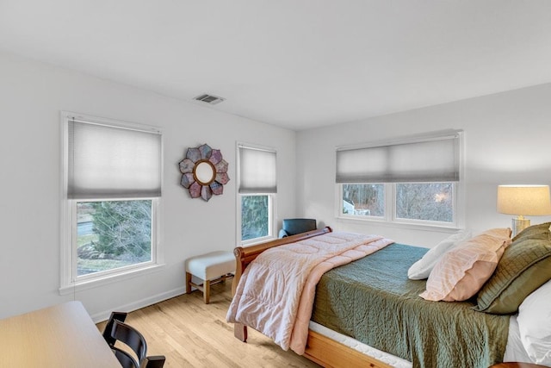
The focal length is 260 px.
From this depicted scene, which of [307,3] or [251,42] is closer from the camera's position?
[307,3]

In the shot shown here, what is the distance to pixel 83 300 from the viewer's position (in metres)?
2.51

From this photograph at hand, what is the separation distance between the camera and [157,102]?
3041 millimetres

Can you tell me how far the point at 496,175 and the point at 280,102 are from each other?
2.75m

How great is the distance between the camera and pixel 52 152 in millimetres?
2354

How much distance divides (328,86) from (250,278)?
7.05 ft

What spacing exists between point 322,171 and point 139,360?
401cm

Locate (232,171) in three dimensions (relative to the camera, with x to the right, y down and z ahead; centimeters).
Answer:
(-65, -20, 389)

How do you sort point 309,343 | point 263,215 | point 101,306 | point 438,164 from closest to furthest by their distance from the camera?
1. point 309,343
2. point 101,306
3. point 438,164
4. point 263,215

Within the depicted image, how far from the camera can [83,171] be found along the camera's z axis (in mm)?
2498

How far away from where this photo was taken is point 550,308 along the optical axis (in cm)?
109

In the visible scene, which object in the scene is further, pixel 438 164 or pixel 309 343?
pixel 438 164

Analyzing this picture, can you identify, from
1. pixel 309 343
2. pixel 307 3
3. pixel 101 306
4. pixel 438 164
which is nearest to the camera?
pixel 307 3

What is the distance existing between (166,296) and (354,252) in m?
2.28

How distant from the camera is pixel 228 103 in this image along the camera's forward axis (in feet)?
11.2

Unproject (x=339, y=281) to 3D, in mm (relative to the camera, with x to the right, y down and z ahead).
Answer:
(460, 698, 1838)

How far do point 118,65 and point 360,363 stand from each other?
3.07 metres

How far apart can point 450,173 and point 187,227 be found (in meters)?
3.47

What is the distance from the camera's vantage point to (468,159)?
3201 mm

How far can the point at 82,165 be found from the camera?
8.18 ft

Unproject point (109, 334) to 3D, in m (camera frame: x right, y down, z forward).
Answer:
(-0.74, 0.67, 1.14)

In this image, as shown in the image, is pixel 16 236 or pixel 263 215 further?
pixel 263 215

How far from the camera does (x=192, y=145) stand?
339 cm
